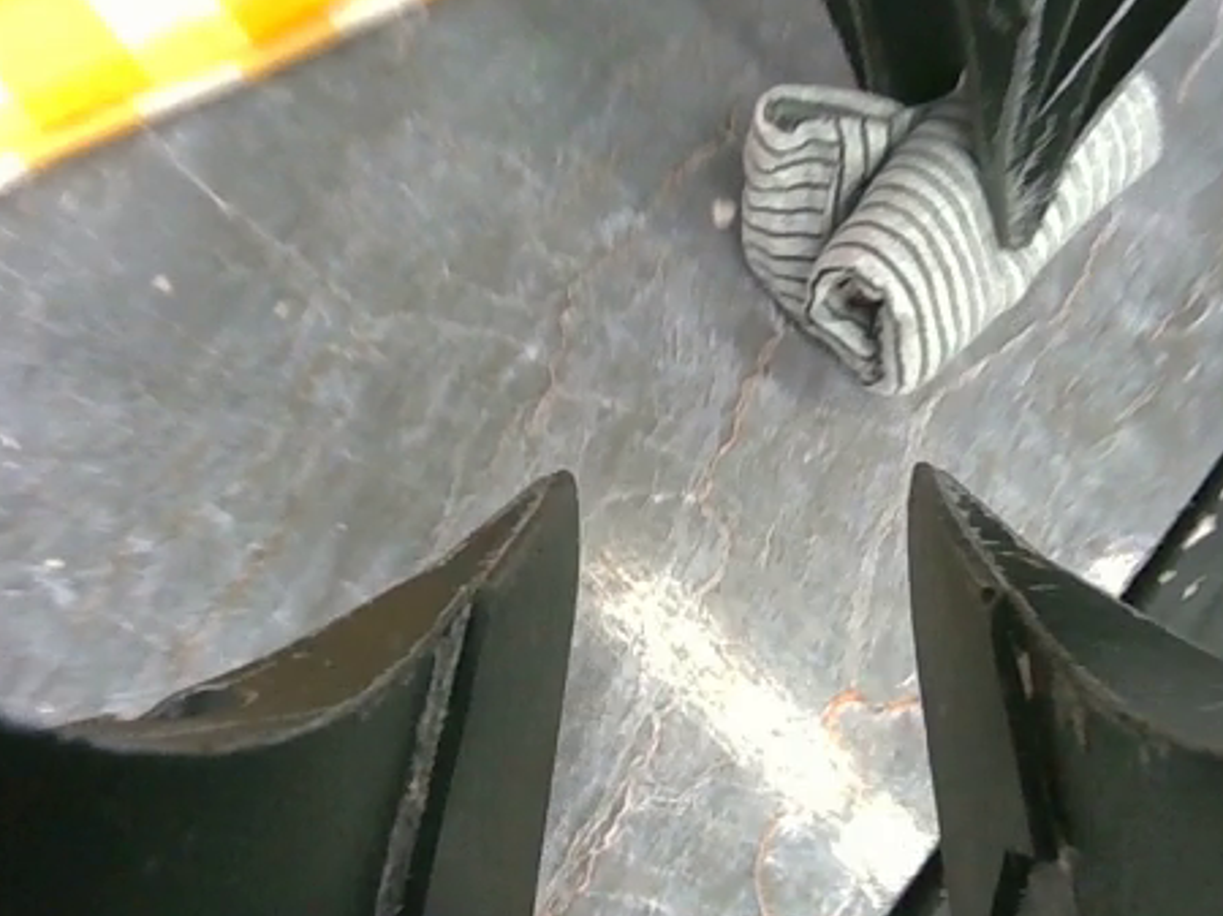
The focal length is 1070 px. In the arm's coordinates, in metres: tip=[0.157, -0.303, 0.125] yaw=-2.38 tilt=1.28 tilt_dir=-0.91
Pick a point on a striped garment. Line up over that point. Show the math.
Striped garment: pixel (871, 248)
Where the gripper would land: (609, 619)
Error right in the image: about 0.044 m
Error up in the image: about 0.072 m
Image right, in the arm's axes = (cos(yaw), sin(yaw)) = (cos(-2.38), sin(-2.38)) = (-0.724, -0.690)
Image up, in the arm's axes = (-sin(yaw), cos(yaw)) = (0.690, -0.724)
Move = error right * image right + error up * image up = 0.044 * (-0.724, -0.690) + 0.072 * (0.690, -0.724) = (0.018, -0.082) m
Goal = tip + move = (0.157, -0.303) + (0.018, -0.082) = (0.175, -0.385) m
Distance to move = sqrt(0.018^2 + (-0.082)^2) = 0.084 m
Lined up before the move (within 0.02 m)? 0.084 >= 0.02, so no
